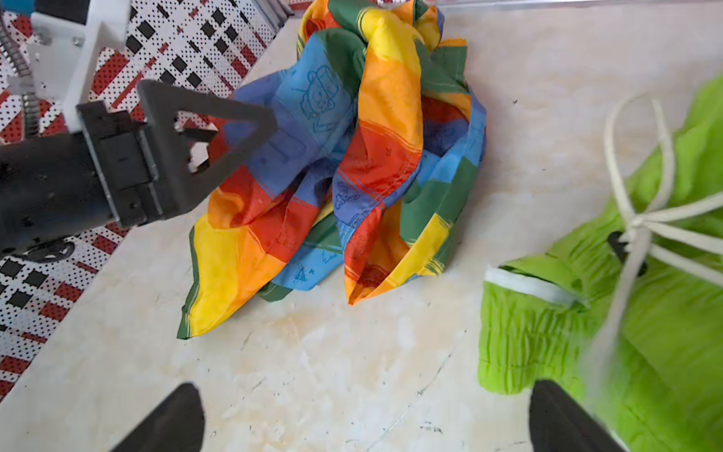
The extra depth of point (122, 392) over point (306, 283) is 7 cm.
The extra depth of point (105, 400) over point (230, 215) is 9 cm.
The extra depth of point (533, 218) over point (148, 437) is 24 cm.
